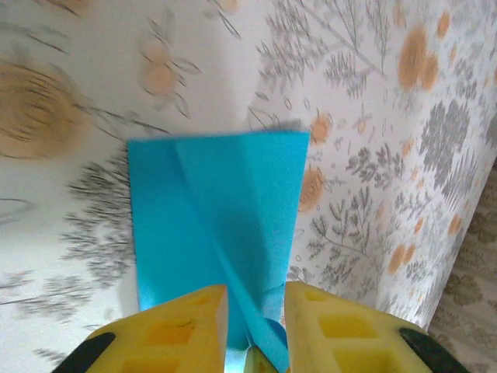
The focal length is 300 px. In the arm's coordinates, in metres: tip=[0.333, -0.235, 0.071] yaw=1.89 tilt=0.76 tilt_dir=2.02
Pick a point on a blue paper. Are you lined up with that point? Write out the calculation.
Blue paper: pixel (214, 200)
Spot straight below the gripper: (170, 235)
Error right in the image ~ 0.023 m
Error up in the image ~ 0.010 m
Image right, in the arm's axes = (cos(yaw), sin(yaw)) = (cos(1.89), sin(1.89)) = (-0.314, 0.949)
Image up, in the arm's axes = (-sin(yaw), cos(yaw)) = (-0.949, -0.314)
Move = error right * image right + error up * image up = 0.023 * (-0.314, 0.949) + 0.010 * (-0.949, -0.314) = (-0.017, 0.019) m
Target = tip + move = (0.333, -0.235) + (-0.017, 0.019) = (0.316, -0.216) m
Distance to move = sqrt((-0.017)**2 + 0.019**2) = 0.025 m
Lined up (within 0.02 m)? 0.025 >= 0.02, so no
